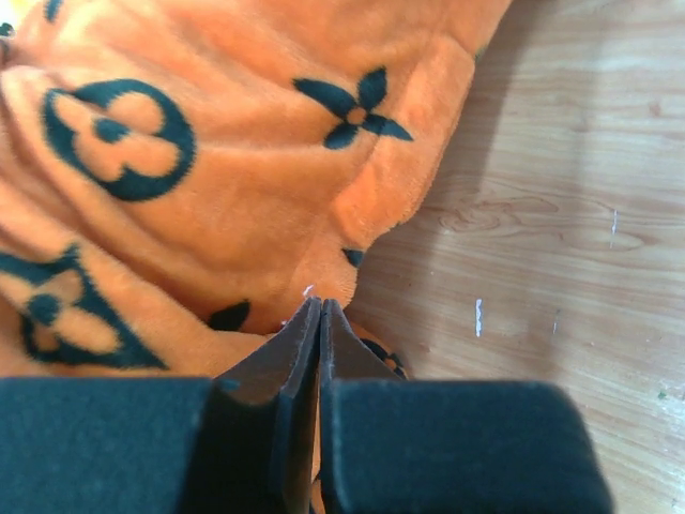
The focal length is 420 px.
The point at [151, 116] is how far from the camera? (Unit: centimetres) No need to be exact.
I'd estimate 15 centimetres.
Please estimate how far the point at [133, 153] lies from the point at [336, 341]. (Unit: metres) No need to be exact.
Estimated: 0.11 metres.
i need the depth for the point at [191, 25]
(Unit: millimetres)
Close to 163 millimetres.
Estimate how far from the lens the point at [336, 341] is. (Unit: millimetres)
102 millimetres from the camera.
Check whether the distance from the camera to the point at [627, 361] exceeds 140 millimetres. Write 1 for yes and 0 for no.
1
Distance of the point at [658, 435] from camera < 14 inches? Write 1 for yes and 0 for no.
1
